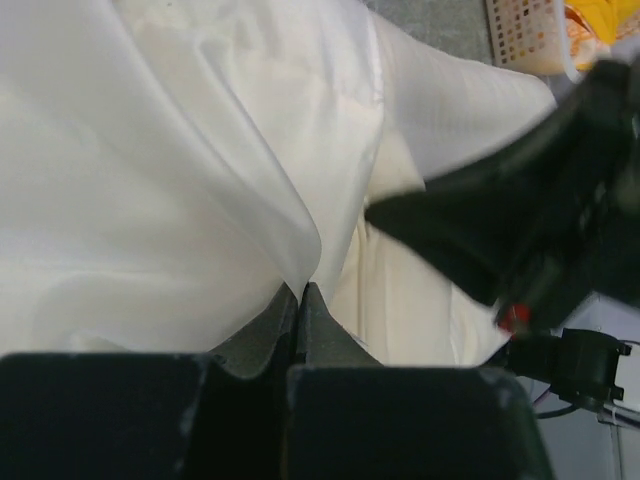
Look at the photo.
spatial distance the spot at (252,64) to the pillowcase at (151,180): 8 cm
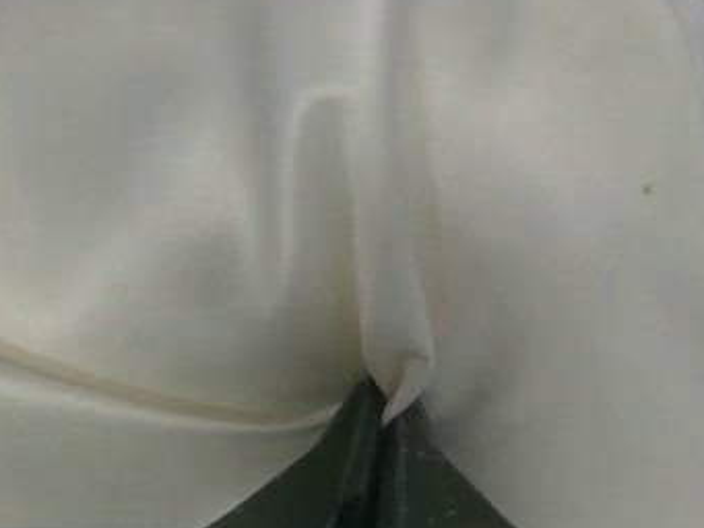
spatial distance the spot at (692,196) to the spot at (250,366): 12 cm
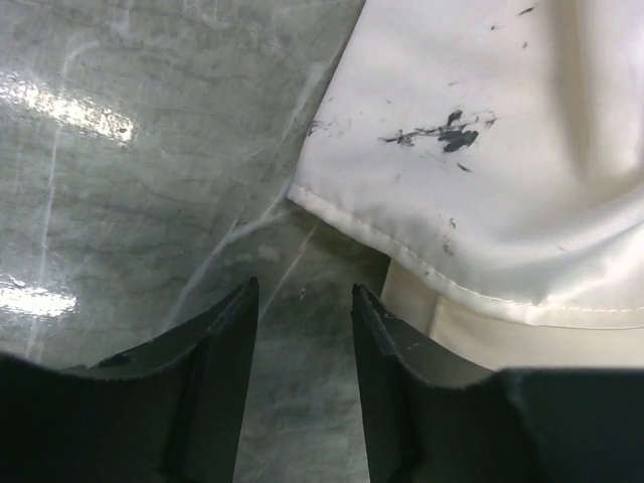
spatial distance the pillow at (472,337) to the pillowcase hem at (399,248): 4 cm
